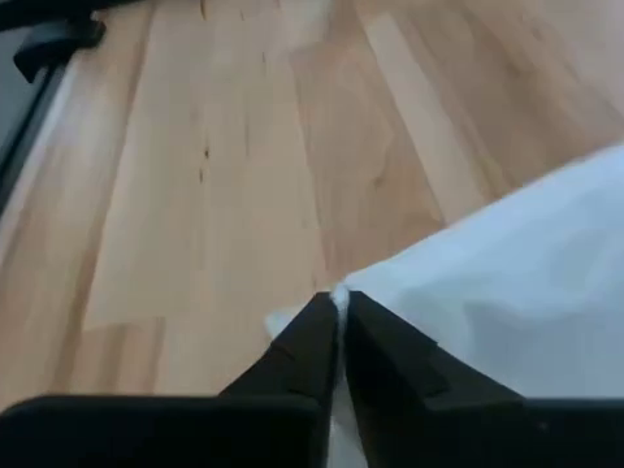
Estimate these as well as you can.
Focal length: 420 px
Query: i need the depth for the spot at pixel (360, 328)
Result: ~8.4 cm.
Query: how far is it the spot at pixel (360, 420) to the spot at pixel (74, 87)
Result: ~25.3 cm.
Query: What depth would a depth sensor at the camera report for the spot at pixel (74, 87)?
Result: ~24.5 cm.
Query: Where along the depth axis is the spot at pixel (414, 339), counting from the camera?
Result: ~7.6 cm.
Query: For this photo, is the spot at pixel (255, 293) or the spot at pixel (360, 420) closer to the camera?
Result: The spot at pixel (360, 420).
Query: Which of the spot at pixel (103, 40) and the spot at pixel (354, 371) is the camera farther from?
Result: The spot at pixel (103, 40).
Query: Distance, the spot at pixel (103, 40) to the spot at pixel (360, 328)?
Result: ~28.7 cm.
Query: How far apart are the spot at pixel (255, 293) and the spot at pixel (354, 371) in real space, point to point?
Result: ~6.0 cm.
